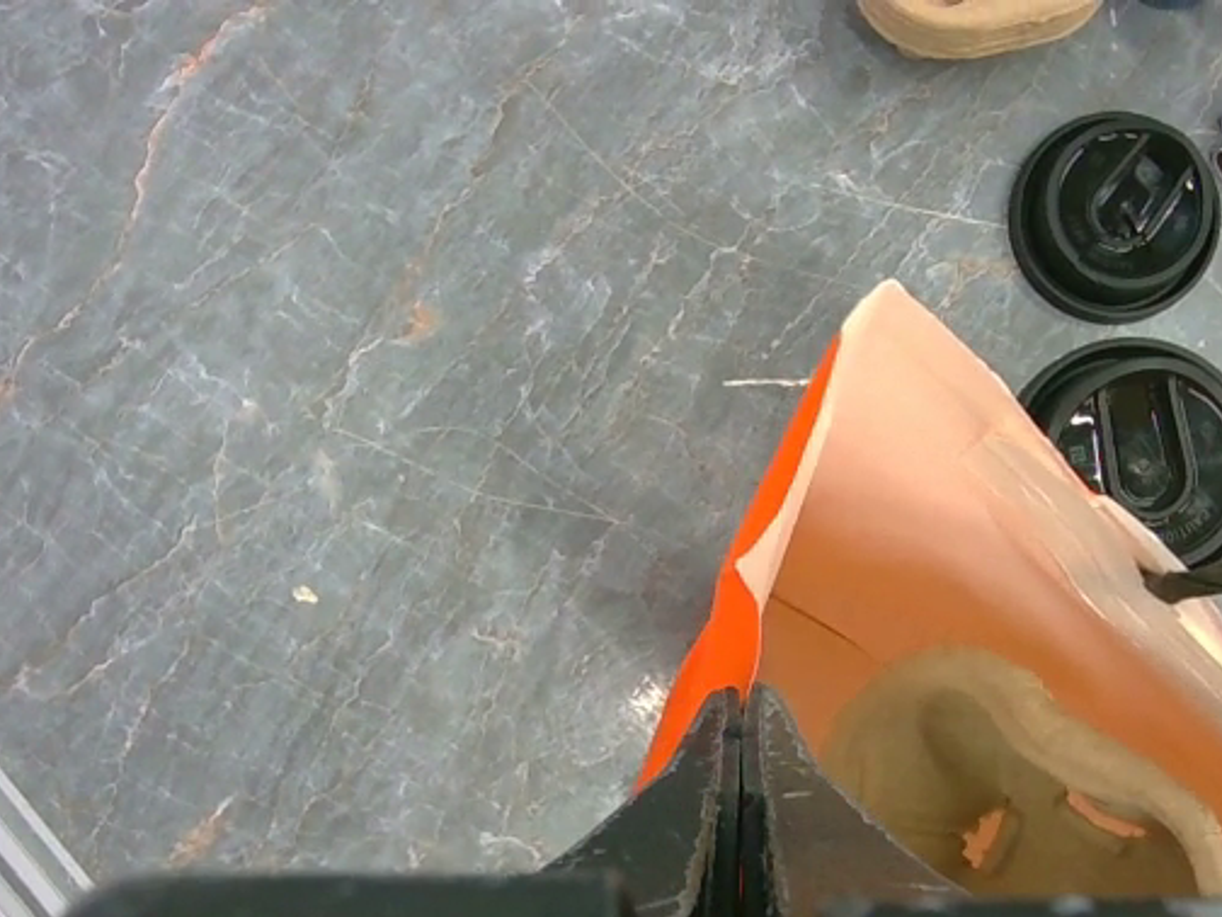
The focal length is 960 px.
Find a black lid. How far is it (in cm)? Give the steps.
Pixel: (1114, 204)
Endpoints: (1009, 217), (1218, 217)
Size in the image = 1218 - 1009 = 209 px
Actual size ~ 8.5 cm
Depth = focal length * actual size / size in the image = 960 * 8.5 / 209 = 39.0 cm
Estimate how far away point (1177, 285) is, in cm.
40.6
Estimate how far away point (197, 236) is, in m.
0.41
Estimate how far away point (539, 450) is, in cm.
40.7
